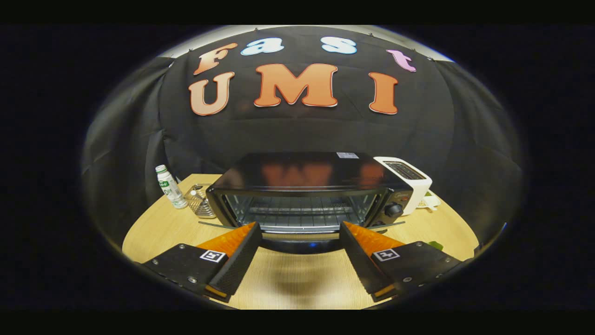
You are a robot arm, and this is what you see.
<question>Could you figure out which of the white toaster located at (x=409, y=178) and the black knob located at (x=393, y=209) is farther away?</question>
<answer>white toaster</answer>
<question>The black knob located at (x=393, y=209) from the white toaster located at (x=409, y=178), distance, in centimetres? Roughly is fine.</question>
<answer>17</answer>
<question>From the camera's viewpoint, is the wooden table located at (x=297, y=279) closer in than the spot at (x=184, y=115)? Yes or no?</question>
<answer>yes</answer>
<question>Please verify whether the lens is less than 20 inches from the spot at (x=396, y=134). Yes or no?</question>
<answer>no</answer>
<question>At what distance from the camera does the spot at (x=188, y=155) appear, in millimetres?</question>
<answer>721</answer>
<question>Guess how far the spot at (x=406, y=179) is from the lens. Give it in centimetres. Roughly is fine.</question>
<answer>32</answer>
